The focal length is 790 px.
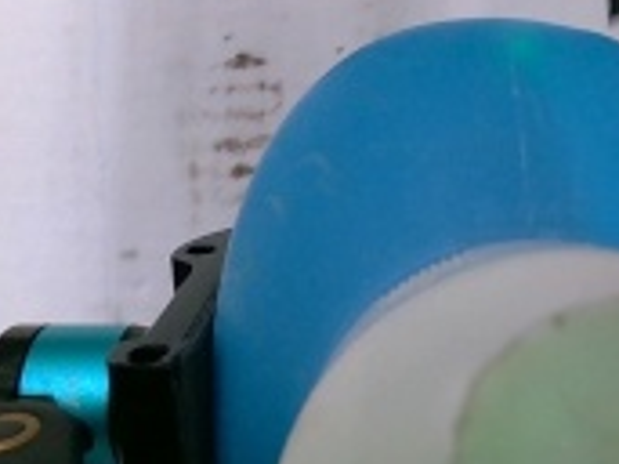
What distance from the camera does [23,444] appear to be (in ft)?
0.245

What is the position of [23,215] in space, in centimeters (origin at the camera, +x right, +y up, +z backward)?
(-12.0, 0.6, -35.0)

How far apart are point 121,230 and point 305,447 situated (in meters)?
0.296

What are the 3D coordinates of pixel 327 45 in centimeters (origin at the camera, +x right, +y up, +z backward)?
(0.8, 7.7, -33.2)

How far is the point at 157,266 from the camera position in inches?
13.54

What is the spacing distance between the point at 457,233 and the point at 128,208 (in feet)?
0.942

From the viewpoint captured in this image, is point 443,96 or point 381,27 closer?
point 443,96

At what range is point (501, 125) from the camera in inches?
3.14

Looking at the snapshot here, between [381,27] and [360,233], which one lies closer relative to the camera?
[360,233]

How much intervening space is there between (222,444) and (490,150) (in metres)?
0.043

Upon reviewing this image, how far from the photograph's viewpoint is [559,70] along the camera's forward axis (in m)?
0.085

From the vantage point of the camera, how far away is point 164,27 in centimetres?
33.9

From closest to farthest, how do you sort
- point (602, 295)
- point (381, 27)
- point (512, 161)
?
point (602, 295) < point (512, 161) < point (381, 27)

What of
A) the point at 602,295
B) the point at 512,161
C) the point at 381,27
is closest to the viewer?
the point at 602,295

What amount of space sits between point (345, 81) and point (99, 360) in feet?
0.137

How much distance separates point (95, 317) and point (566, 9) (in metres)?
0.237

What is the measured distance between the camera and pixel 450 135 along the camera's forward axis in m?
0.080

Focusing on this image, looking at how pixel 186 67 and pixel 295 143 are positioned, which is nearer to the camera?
pixel 295 143

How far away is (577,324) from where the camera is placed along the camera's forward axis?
0.053 meters

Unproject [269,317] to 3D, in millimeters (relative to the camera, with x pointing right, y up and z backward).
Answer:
(-4, -9, -81)

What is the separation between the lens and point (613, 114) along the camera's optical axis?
0.082 metres

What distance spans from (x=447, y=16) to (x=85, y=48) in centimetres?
15.1

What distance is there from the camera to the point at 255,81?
33.6 centimetres
